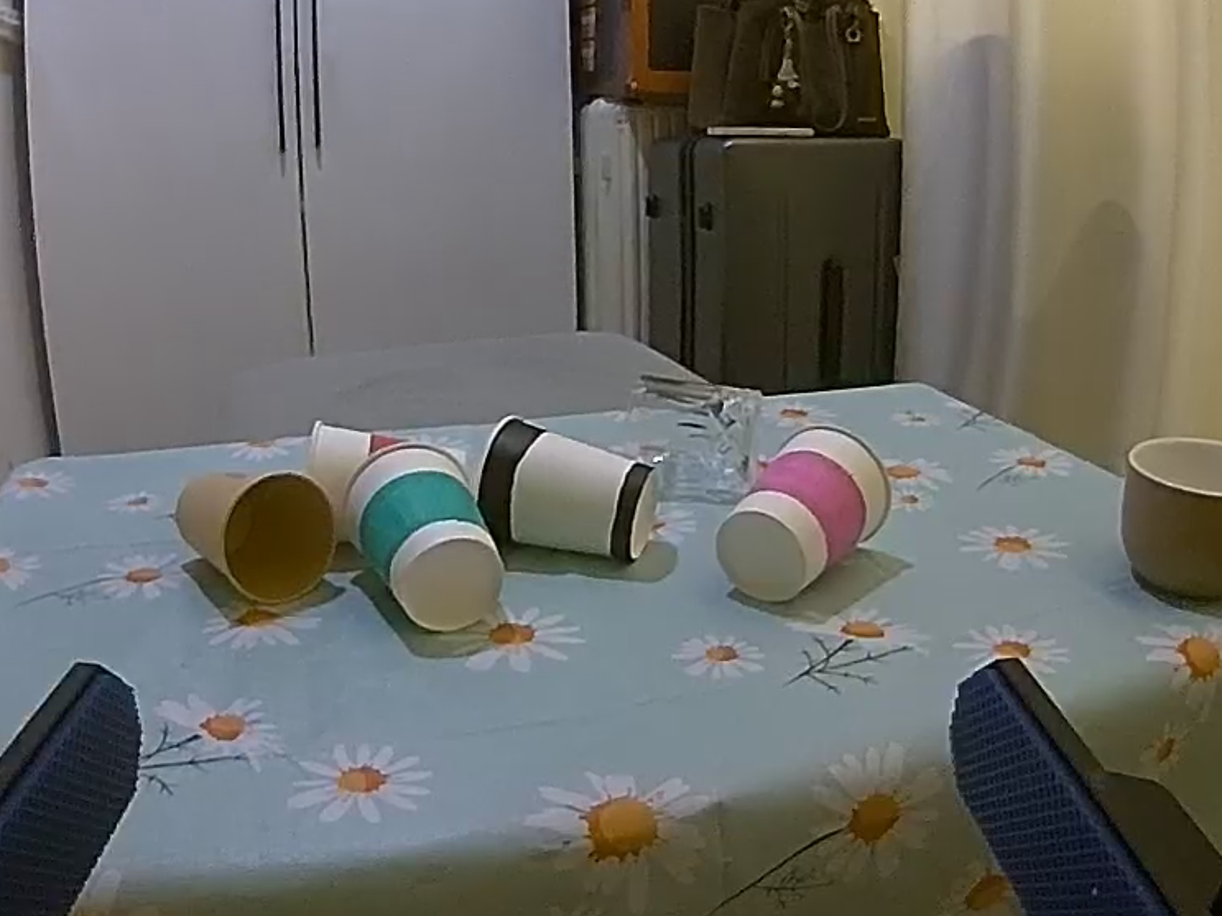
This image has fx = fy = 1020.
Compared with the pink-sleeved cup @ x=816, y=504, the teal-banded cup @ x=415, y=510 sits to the left in the photo.
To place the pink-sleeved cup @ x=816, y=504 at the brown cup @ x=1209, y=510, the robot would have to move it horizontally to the right in the image.
